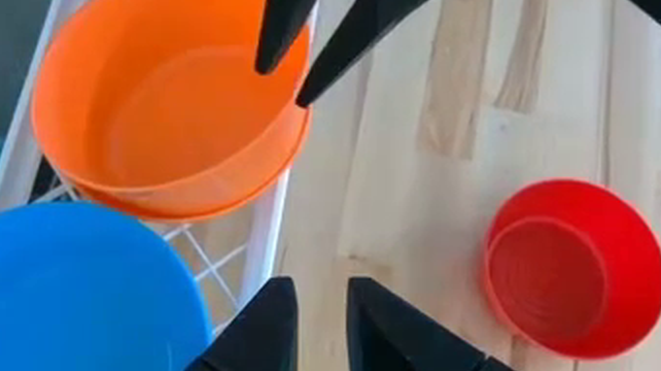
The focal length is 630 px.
The distance from the camera to the surface at (510, 307) is 449 millimetres.
Measured from the camera, the surface at (380, 360) is 87 millimetres away.
Looking at the surface at (545, 4) and the surface at (137, 208), what sits nearer the lens is the surface at (137, 208).
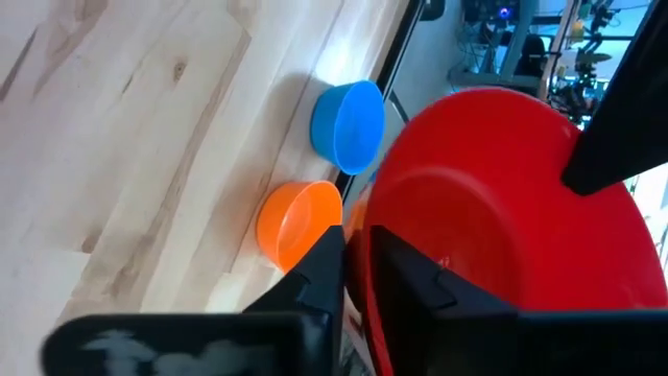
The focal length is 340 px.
The distance from the camera to the surface at (413, 85) is 2793 millimetres.
Measured from the camera, the surface at (355, 155) is 466 millimetres away.
Looking at the surface at (403, 34) and the surface at (425, 72), what sits nearer the lens is the surface at (403, 34).
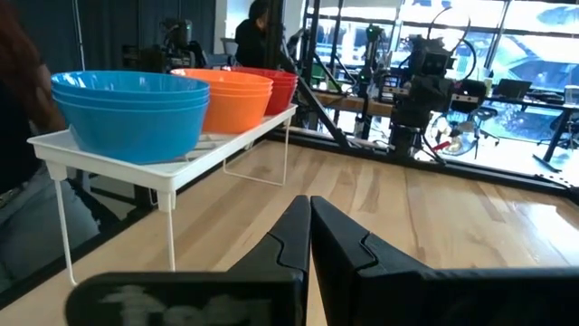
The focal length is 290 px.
The distance from the camera to the surface at (561, 243) is 468 millimetres.
Measured from the camera, the surface at (554, 156) is 3805 millimetres away.
Looking at the surface at (47, 50) and the surface at (509, 97), what sits nearer the lens is the surface at (47, 50).
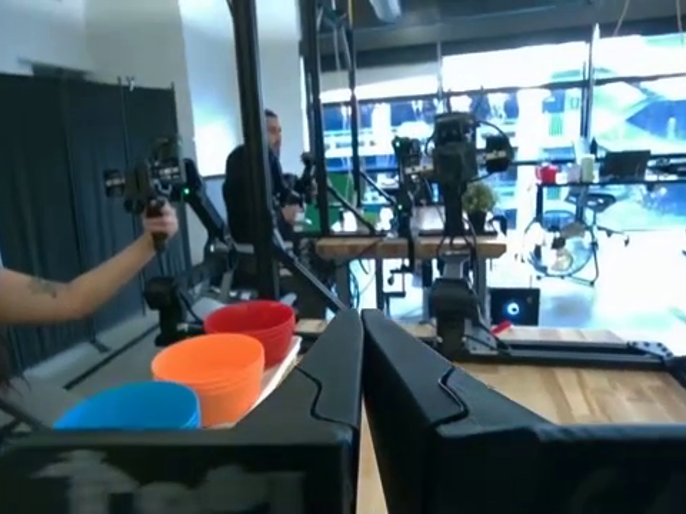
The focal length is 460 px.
The distance from the camera to the surface at (518, 93) is 4381 millimetres.
Measured from the camera, the surface at (9, 52) is 2577 millimetres away.
Looking at the surface at (277, 420) and the surface at (602, 381), what sits nearer the lens is the surface at (277, 420).
